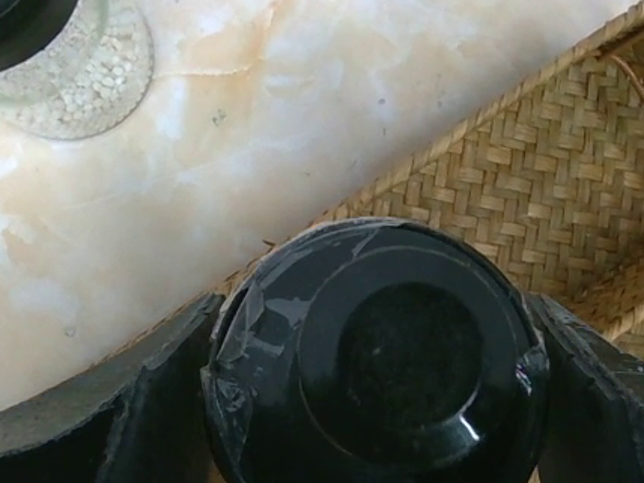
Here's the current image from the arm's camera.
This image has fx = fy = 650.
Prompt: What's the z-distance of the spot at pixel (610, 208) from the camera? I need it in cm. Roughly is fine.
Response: 27 cm.

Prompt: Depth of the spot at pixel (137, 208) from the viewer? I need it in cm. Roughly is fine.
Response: 26 cm.

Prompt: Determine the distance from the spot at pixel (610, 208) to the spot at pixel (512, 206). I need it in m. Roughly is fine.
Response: 0.04 m.

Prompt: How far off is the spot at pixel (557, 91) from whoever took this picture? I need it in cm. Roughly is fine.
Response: 27 cm.

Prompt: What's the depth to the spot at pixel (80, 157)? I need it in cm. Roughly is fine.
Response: 26 cm.

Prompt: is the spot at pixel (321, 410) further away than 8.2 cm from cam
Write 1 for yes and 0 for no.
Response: 1

